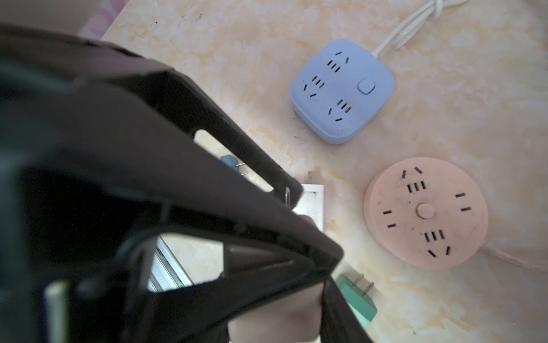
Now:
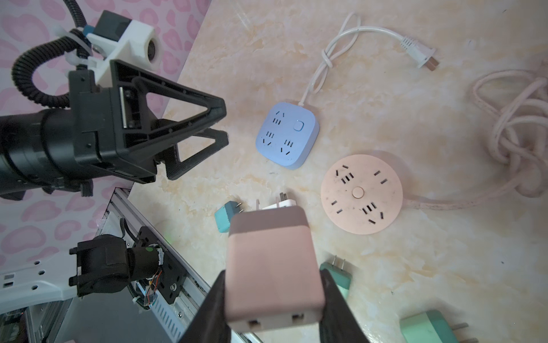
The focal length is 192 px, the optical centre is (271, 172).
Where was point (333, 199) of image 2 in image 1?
[388, 207]
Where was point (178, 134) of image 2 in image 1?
moved
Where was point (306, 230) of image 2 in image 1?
moved
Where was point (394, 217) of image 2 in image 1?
[464, 258]
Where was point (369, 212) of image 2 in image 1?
[432, 241]
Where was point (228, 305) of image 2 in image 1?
moved
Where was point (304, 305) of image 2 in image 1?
moved
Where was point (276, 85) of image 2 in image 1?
[338, 11]
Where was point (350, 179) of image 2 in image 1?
[420, 190]
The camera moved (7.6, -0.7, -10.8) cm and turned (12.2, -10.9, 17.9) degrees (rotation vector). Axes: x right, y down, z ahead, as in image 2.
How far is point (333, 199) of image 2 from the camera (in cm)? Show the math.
Same point in image 1: (388, 207)
Lens distortion: small
Corrected for the turn = (388, 207) rotated by (-12.2, 10.9, -17.9) degrees = (466, 207)
Shift in x = 466 - 333 = 133 px
Pixels from centre = 466 - 271 = 195 px
Depth = (focal length * move right - pixels from centre * move ahead) / shift = (192 * 7.6 - 195 * (-10.8)) / 133 = (1459.2 - (-2106)) / 133 = 3565.2 / 133 = 26.8 cm
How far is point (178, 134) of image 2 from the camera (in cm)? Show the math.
Same point in image 1: it moved, so can't triangulate
Depth by eye ≈ 15.0 cm
